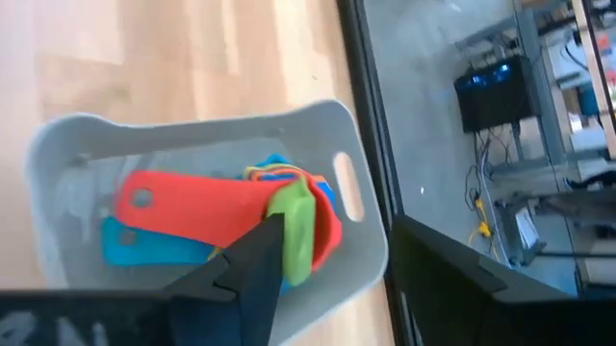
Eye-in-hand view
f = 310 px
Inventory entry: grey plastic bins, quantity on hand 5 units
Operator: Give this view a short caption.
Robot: Colorful items in a grey bin
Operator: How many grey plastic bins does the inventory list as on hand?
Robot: 5 units
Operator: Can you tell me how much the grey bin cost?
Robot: I can't tell what the bin cost just from looking at it.
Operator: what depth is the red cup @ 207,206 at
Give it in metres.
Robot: 0.17 meters.
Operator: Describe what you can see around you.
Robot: A grey plastic bin with a handle slot sits on a light wooden surface, holding red, blue and green items. Dark gripper fingers reach in from the bottom of the view. Off to the right, beyond the dark edge of the surface, there is a grey floor with a metal frame, a black box and some cables.
